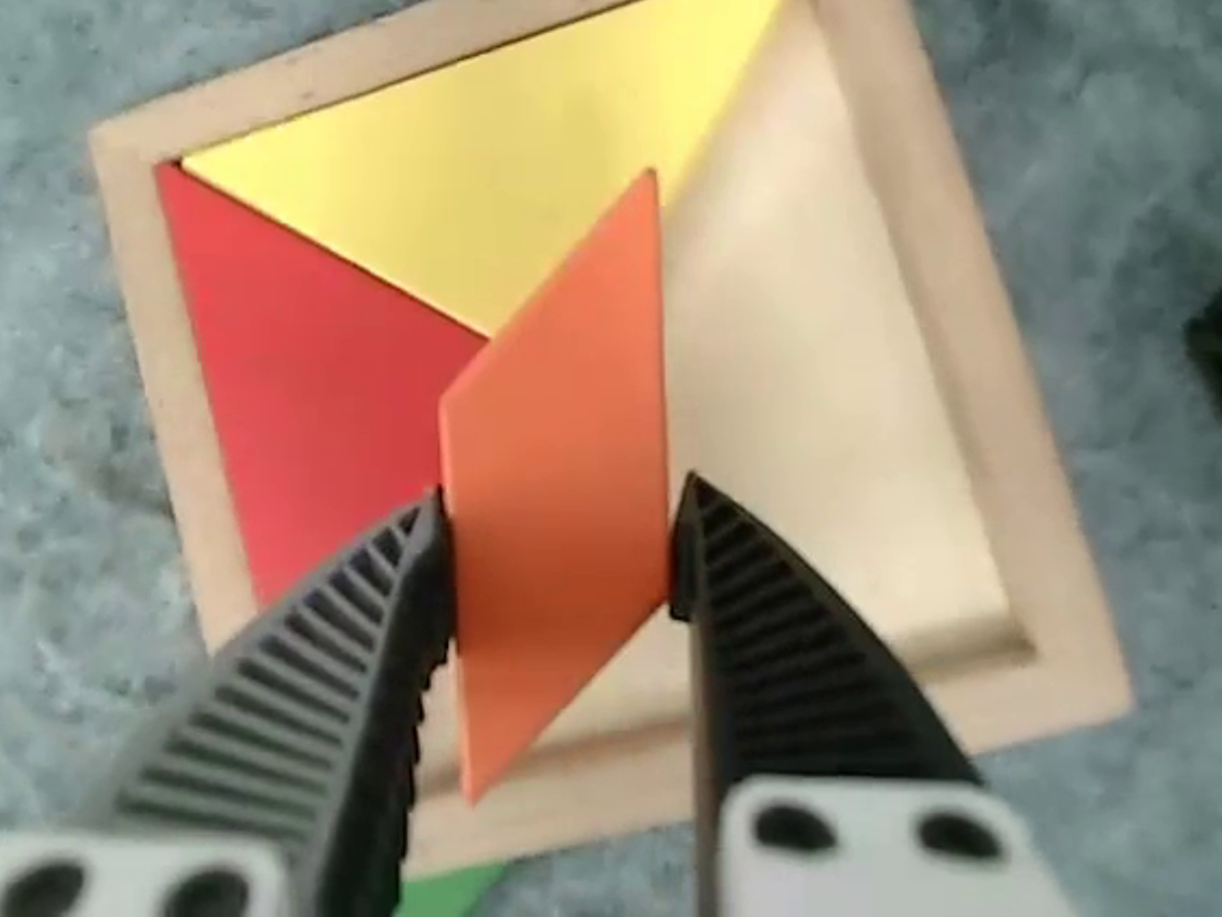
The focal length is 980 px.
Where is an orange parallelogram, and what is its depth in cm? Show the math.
Pixel: (551, 484)
Endpoints: (443, 491), (668, 483)
Apparent span = sqrt((668 - 443)^2 + (491 - 483)^2) = 225 px
Real span: about 2.7 cm
Distance from the camera = focal length * real span / apparent span = 980 * 2.7 / 225 = 11.8 cm
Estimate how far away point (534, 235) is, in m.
0.15
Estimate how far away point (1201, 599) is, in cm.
14.7
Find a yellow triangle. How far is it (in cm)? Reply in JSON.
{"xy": [453, 181], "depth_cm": 15.1}
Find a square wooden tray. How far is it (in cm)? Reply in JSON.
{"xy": [518, 3], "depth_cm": 15.5}
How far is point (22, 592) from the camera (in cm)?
16.5
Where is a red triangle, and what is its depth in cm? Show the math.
Pixel: (313, 397)
Endpoints: (207, 385), (460, 325)
Apparent span = sqrt((460 - 207)^2 + (385 - 325)^2) = 260 px
Real span: about 4.1 cm
Distance from the camera = focal length * real span / apparent span = 980 * 4.1 / 260 = 15.5 cm
